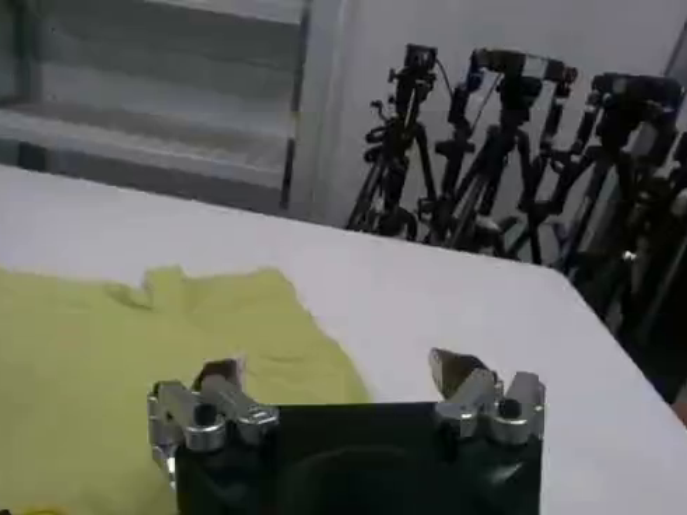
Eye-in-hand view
what's the real distance pixel (675, 349) to pixel (202, 135)
I need it in metres.
Around 1.458 meters.

So how far away from us is pixel (670, 442) in this picture? I need it in metres.
Around 0.355 meters.

What's the spatial distance between pixel (525, 340) and pixel (280, 258)? I need it in metres.
Around 0.279 meters.

